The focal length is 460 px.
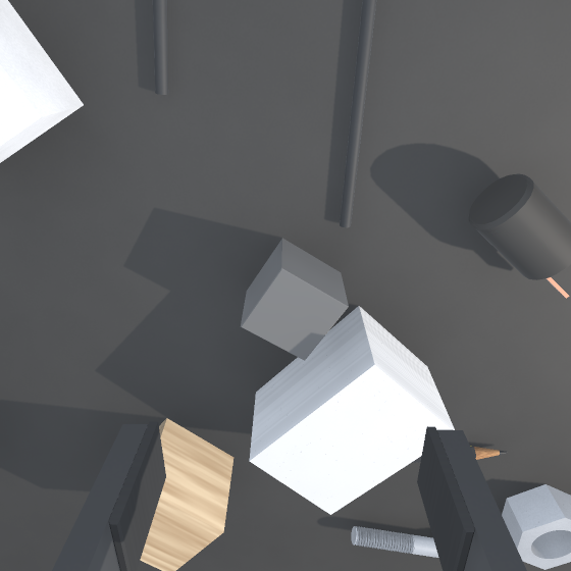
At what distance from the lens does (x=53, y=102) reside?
0.146m

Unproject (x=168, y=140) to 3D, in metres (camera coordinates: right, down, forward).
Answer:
(-0.043, -0.054, 0.169)

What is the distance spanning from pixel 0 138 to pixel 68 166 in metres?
0.036

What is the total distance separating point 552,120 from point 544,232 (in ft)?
0.140

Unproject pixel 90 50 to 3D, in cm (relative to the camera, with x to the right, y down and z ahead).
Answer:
(-6.6, -8.0, 15.6)

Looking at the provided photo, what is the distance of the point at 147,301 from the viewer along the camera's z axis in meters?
0.201

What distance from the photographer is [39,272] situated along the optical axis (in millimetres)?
195

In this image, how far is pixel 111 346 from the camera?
0.696ft

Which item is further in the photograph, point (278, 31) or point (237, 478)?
point (237, 478)

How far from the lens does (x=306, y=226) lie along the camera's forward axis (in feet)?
0.606

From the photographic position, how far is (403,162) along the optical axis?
6.80 inches

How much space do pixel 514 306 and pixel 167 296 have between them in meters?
0.151

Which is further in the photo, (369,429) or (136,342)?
(136,342)

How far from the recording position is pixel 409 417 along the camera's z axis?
176 mm

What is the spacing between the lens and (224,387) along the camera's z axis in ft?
0.732

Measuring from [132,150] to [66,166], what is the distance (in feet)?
0.087

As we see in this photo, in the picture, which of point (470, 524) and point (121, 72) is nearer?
point (470, 524)
